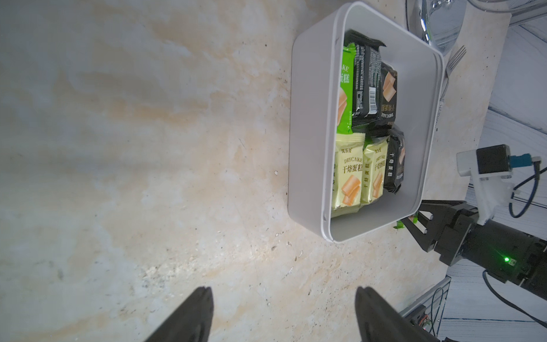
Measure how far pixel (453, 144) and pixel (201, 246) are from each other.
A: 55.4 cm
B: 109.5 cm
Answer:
A: 55.4 cm
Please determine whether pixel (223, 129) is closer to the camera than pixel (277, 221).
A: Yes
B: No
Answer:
A: Yes
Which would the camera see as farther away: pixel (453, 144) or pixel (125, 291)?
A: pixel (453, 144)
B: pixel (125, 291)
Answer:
A: pixel (453, 144)
